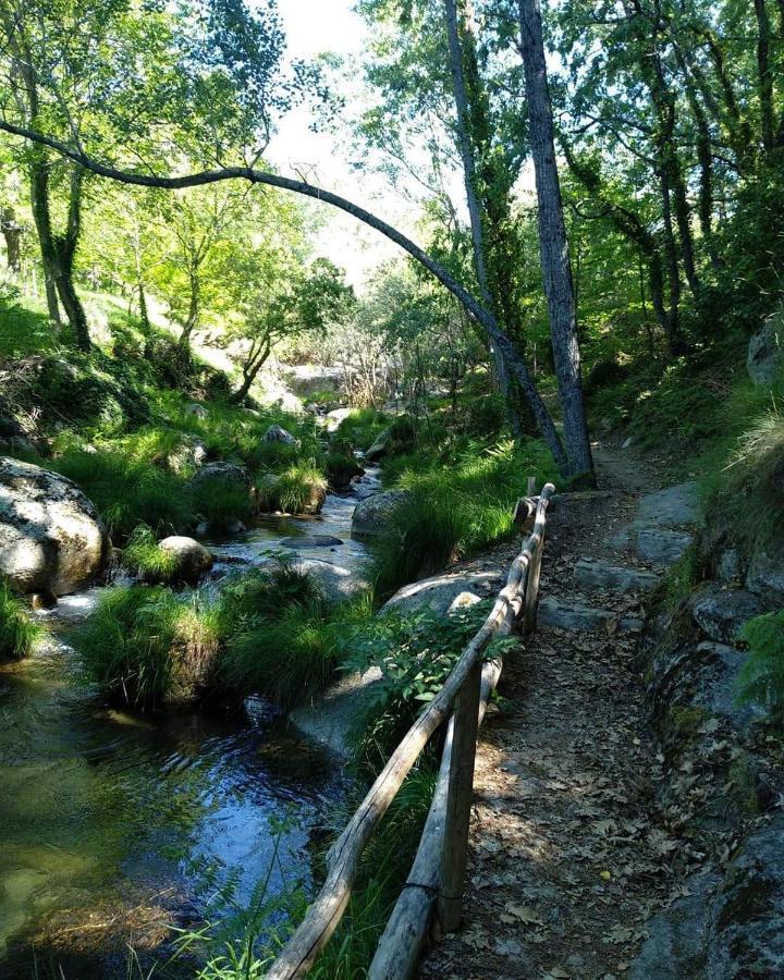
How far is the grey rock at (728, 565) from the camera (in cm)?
493.0
